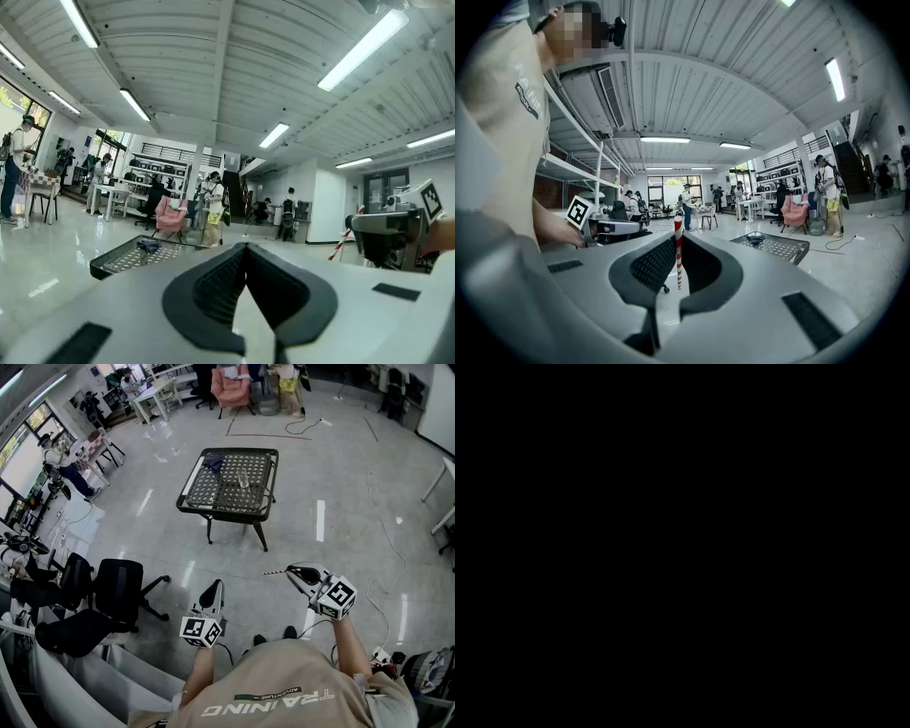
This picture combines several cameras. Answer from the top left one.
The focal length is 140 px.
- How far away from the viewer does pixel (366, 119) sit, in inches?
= 74.8
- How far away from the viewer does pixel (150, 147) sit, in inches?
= 249.1
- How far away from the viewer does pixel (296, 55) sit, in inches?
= 50.9
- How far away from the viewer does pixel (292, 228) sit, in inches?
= 166.5
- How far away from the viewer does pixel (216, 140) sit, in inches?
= 180.0
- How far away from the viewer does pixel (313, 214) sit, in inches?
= 155.6
